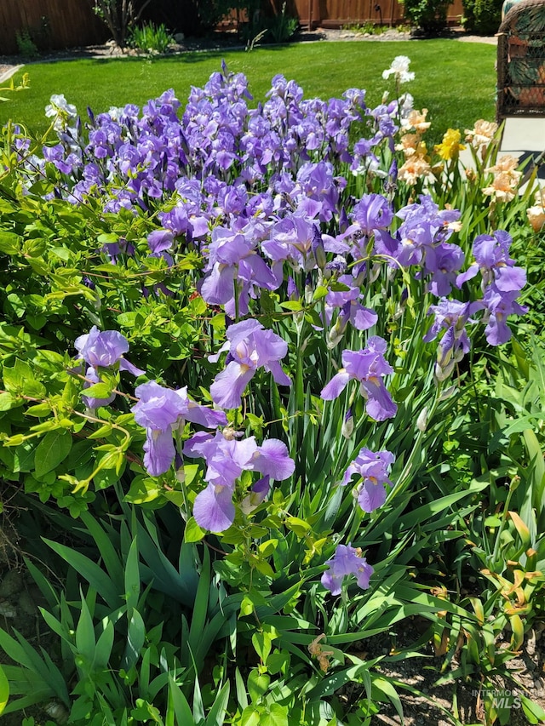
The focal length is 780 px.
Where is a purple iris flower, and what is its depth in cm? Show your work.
Position in the image: (231, 470)
Edge pixels: (193, 508), (277, 439)
Span in pixels = √((277 - 193)² + (508 - 439)²) = 109 px
Physical span ≈ 13.0 cm
Distance = focal length · physical span / span in pixels = 780 · 13.0 / 109 = 93.0 cm
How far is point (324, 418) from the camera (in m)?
1.354
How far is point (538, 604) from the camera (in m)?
1.304
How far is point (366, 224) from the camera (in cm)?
131.9
